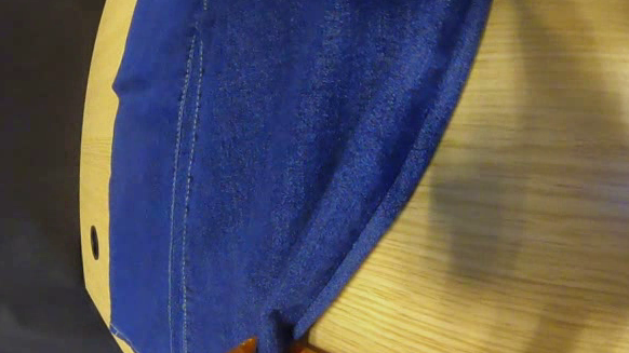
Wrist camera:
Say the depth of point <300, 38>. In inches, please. about 5.0 inches
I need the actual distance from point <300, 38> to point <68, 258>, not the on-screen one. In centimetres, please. about 60.7 centimetres
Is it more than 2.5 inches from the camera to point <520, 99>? yep
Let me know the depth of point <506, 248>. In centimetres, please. about 8.3 centimetres
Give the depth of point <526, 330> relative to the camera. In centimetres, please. about 7.5 centimetres
